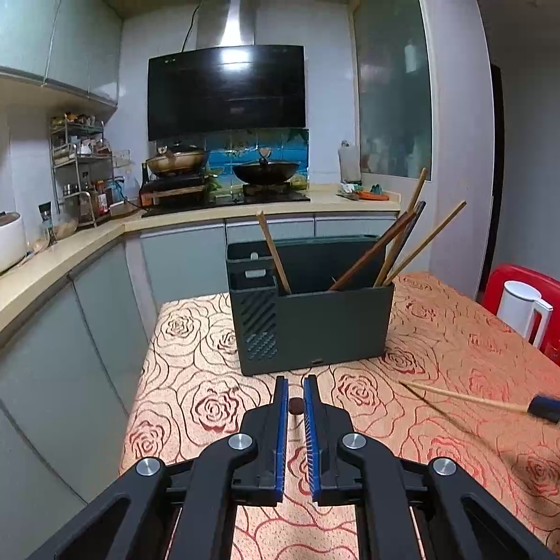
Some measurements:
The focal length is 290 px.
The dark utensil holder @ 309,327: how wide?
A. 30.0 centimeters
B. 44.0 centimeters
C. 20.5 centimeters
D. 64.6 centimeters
C.
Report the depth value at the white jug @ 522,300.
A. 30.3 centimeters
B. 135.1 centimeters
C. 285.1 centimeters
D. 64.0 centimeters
D.
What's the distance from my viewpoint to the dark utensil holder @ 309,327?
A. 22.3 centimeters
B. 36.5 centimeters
B.
